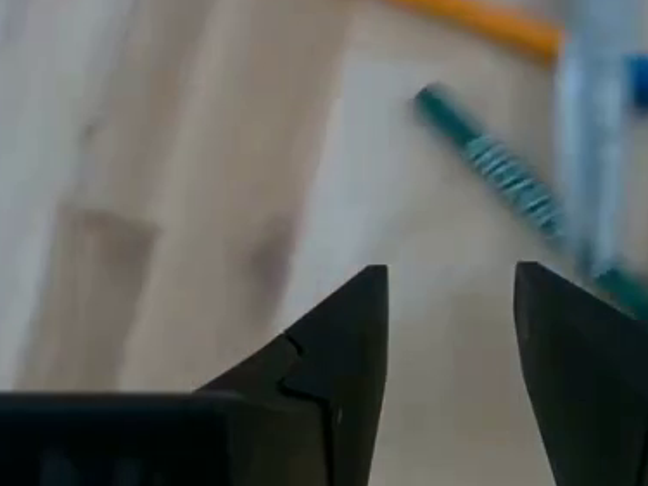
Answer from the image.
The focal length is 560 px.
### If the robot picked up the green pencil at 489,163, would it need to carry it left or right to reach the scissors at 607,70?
right

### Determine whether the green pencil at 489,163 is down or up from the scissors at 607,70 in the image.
down

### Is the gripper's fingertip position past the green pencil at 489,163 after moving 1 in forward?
no

